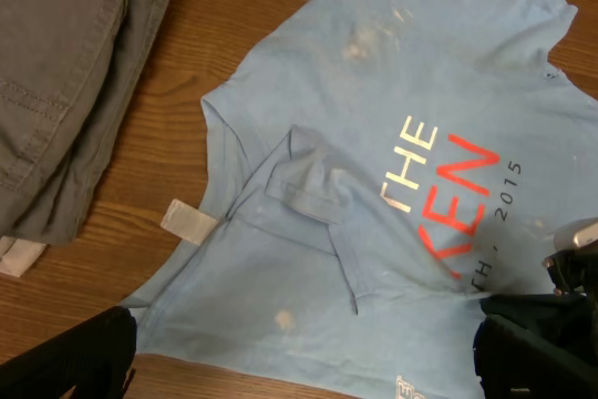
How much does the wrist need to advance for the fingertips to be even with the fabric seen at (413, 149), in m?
0.251m

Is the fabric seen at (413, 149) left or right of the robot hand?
Right

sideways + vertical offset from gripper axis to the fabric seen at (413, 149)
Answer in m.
0.098m to the right and 0.032m down

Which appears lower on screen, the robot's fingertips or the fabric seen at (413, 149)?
The robot's fingertips

